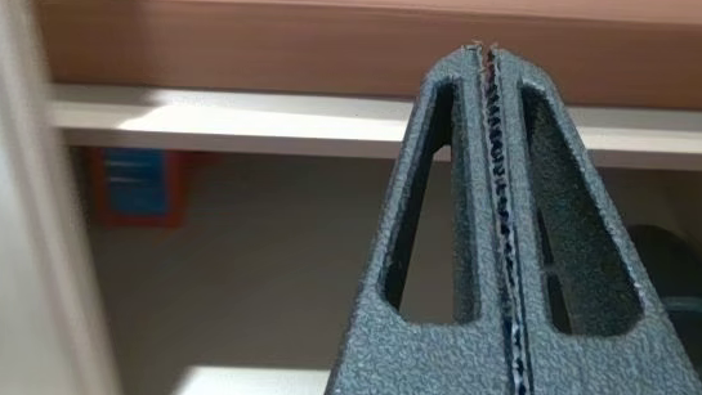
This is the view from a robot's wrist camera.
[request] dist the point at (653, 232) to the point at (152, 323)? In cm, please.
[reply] About 62.3 cm.
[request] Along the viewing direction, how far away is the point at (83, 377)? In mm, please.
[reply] About 719 mm.
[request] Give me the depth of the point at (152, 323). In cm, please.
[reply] About 97.9 cm.
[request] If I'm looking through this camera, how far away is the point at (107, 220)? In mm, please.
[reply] About 1086 mm.
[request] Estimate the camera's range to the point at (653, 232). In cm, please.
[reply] About 104.2 cm.
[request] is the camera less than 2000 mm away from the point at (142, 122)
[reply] Yes.
